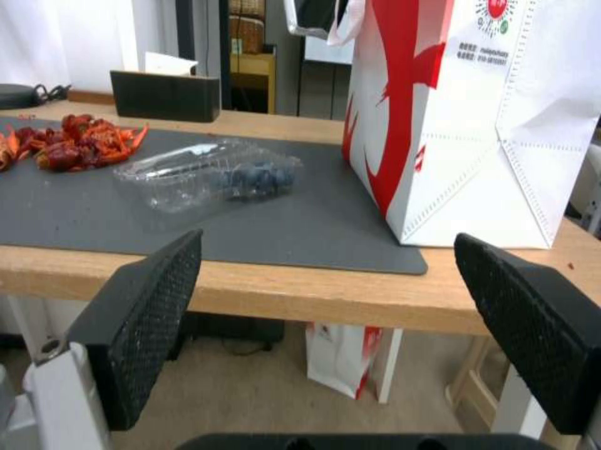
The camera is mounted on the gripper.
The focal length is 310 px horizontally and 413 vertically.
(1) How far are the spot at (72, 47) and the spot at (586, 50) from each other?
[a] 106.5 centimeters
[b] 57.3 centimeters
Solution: a
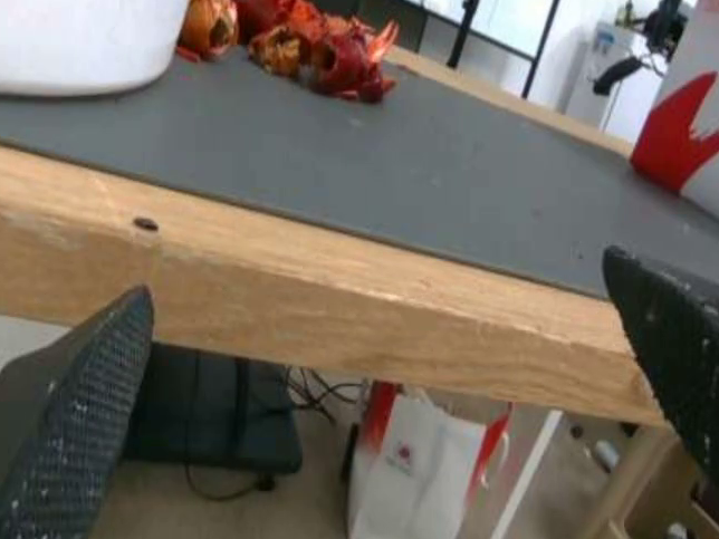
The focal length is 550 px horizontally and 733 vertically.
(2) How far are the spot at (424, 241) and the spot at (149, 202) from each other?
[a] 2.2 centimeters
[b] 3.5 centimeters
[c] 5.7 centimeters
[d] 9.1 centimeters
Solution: d
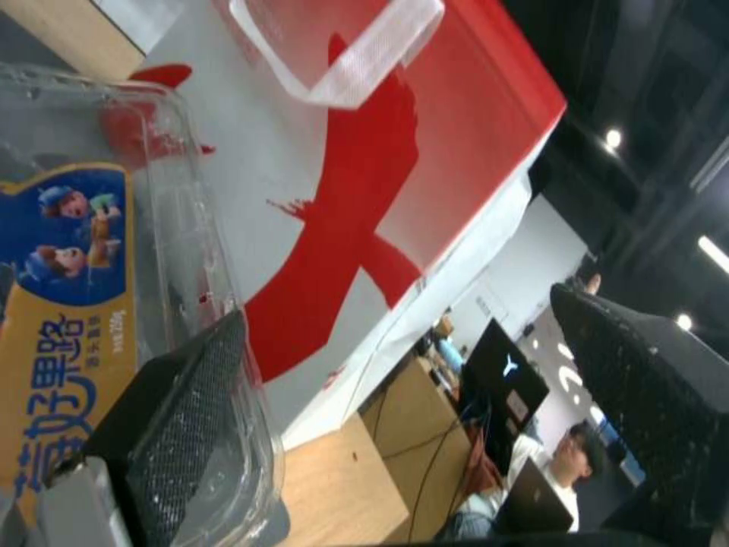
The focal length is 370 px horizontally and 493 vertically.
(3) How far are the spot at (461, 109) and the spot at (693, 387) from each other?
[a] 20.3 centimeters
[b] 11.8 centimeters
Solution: a
